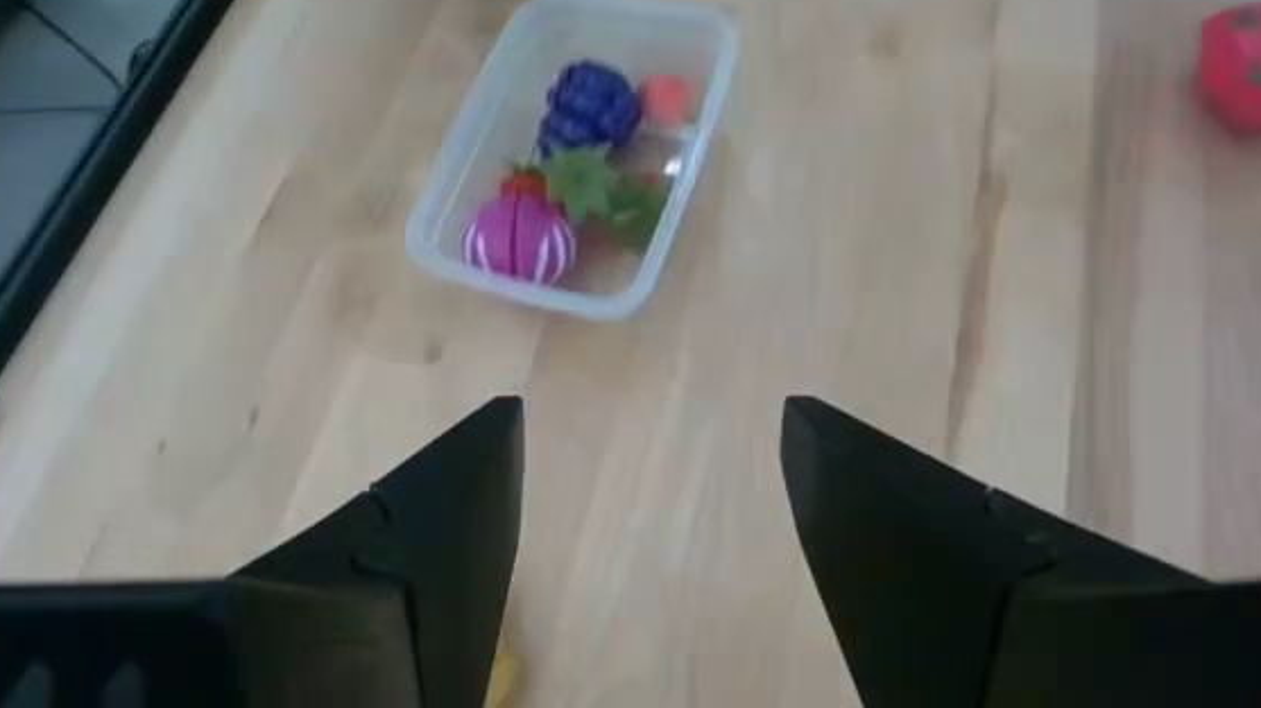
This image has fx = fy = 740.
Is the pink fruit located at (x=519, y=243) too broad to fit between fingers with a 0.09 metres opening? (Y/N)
N.
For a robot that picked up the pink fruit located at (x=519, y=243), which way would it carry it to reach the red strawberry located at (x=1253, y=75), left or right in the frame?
Right.
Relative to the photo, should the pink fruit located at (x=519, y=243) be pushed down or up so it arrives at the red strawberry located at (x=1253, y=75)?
Up.
